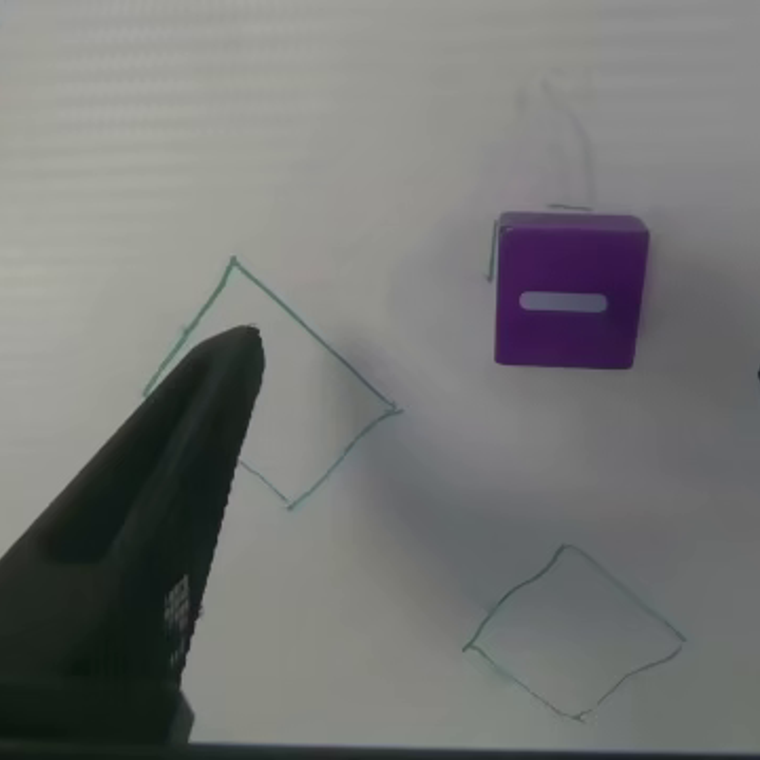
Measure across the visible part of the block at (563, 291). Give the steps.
True size ≈ 2.8 cm
Edge pixels: (499, 291), (640, 291)
Size in pixels = 640 - 499 = 141 px
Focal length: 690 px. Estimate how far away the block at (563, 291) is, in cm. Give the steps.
Distance from the camera = focal length * true size / size in pixels = 690 * 2.8 / 141 = 13.7 cm
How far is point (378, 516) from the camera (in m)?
0.184
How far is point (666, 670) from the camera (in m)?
0.201
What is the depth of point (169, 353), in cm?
16.8
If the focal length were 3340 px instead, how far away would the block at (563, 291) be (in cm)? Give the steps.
Distance from the camera = focal length * true size / size in pixels = 3340 * 2.8 / 141 = 66.3 cm
